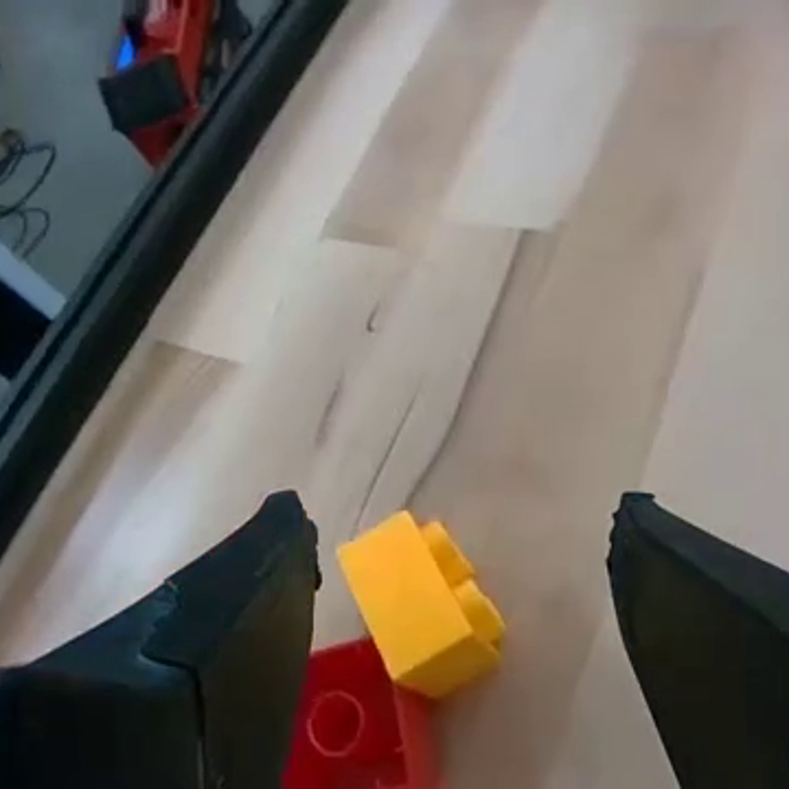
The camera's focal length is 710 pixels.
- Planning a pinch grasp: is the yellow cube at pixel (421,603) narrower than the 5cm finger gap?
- Yes.
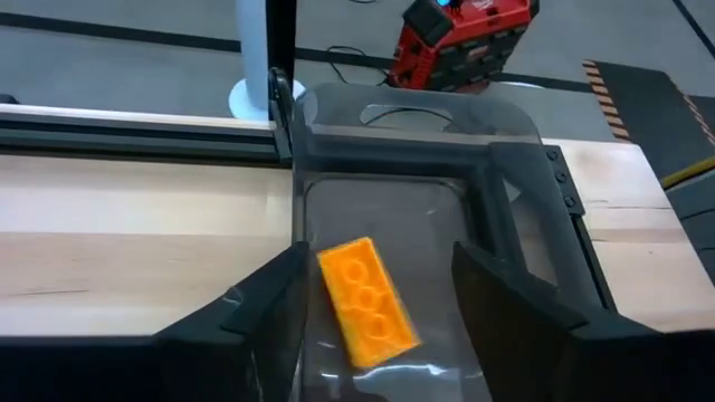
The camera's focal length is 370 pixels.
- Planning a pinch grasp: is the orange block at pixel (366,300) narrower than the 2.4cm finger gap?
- No.
